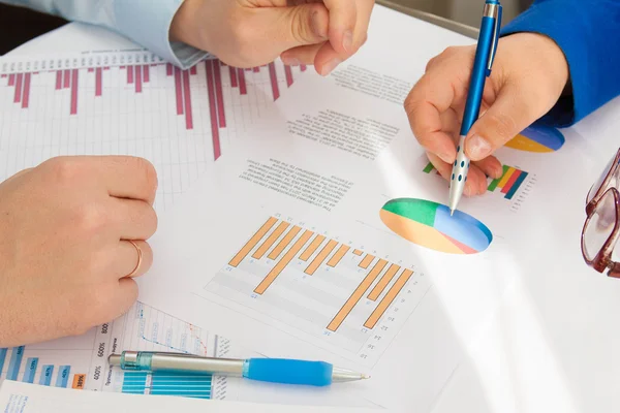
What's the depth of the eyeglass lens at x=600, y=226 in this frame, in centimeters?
Roughly 61.6cm.
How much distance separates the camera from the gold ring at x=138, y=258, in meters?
0.627m, roughly.
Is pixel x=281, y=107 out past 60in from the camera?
No
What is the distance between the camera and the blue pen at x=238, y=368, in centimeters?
Close to 59.2cm.
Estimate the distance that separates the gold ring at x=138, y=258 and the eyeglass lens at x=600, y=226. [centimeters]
Best guess: 26.7cm.
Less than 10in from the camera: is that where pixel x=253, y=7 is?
No
